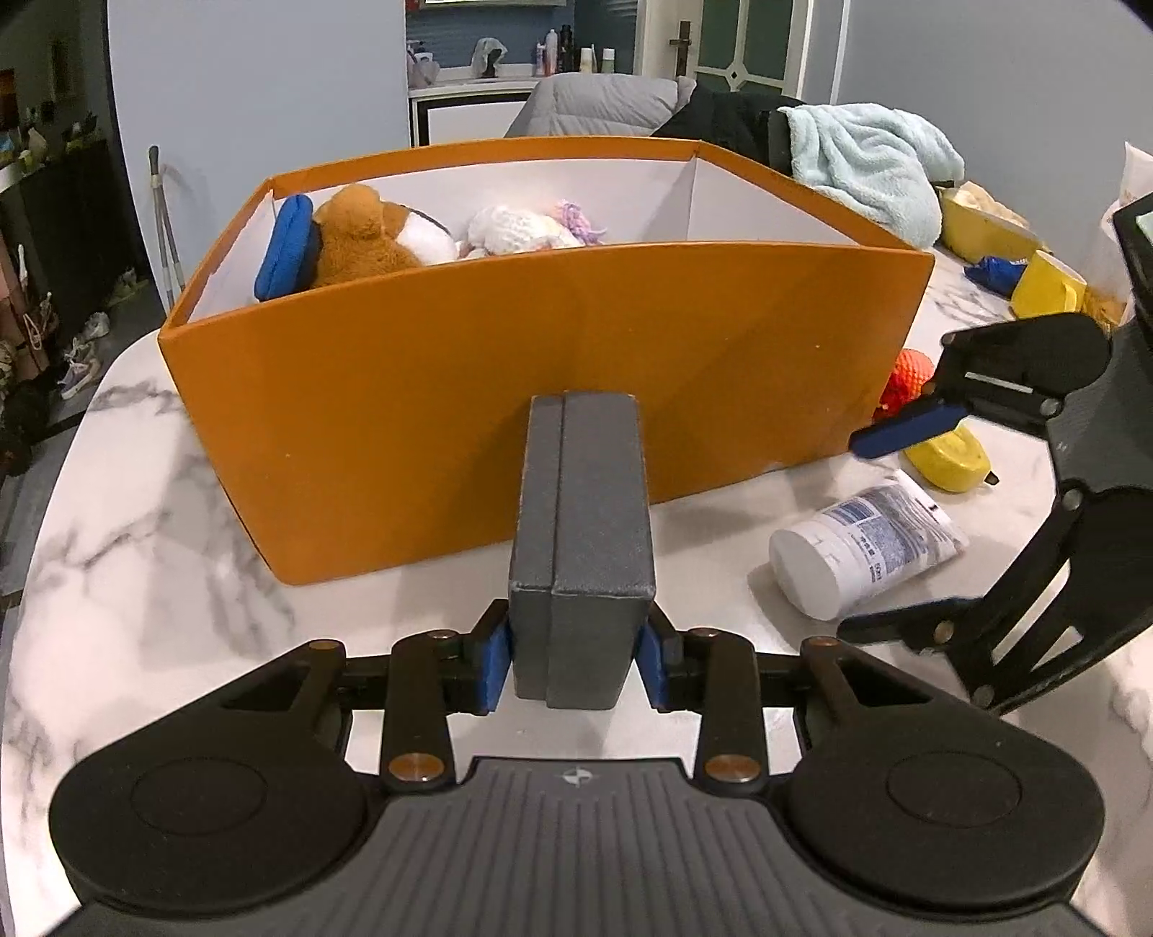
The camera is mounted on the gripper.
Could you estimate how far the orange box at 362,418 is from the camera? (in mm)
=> I'd say 153 millimeters.
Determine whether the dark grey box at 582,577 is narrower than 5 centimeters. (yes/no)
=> yes
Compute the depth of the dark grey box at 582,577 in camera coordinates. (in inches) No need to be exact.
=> 4 inches, roughly.
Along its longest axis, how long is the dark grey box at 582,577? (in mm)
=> Best guess, 93 millimeters.
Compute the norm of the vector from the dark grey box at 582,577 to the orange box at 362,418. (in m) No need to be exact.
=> About 0.09 meters apart.
